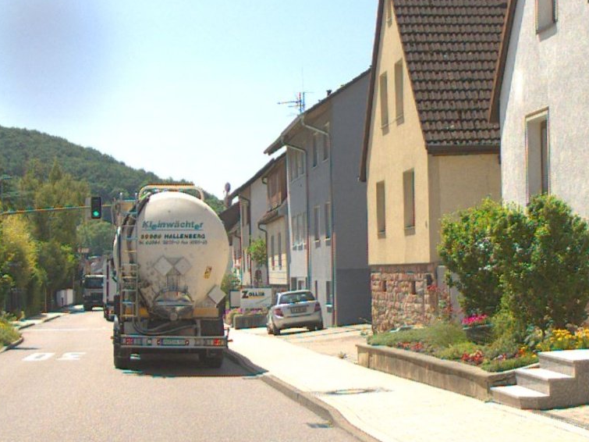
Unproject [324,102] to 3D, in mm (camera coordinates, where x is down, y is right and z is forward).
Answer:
(-3948, 1042, 44446)

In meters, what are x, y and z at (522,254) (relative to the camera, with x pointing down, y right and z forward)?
(0.44, 3.14, 17.42)

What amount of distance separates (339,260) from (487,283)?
2387cm

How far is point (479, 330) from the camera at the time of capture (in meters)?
19.3

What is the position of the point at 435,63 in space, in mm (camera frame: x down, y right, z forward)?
(-3658, 3462, 31194)

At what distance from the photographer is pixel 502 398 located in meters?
15.4

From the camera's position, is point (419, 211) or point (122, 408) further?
point (419, 211)

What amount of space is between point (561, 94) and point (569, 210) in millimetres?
3392

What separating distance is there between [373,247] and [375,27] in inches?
243

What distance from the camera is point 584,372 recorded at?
565 inches

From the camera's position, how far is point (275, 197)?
62662 mm

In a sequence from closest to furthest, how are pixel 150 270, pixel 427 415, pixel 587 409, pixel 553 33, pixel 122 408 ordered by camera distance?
pixel 587 409 → pixel 427 415 → pixel 122 408 → pixel 553 33 → pixel 150 270

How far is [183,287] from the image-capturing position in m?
26.5

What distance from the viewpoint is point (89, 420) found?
15756 millimetres

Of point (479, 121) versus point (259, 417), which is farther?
point (479, 121)

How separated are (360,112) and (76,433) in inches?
1239

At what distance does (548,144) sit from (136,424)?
9.71 m

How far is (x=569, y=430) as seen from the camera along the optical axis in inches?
482

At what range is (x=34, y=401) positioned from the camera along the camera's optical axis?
19.1 m

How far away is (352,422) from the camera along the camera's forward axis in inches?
596

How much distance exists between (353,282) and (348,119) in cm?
548

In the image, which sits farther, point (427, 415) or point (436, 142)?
point (436, 142)

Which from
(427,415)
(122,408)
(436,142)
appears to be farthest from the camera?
(436,142)
